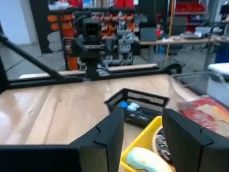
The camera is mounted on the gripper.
**Where does the packet at pixel (211, 114) sit, left or right, with respect to the gripper?**
right

**Along the gripper's pointing direction, how far is the fingertip plane from the yellow basket at pixel (138, 138) (centimetres)?**
14cm

**Looking at this photo, what's the depth of the packet at pixel (211, 114) (centimetres)?**
38cm

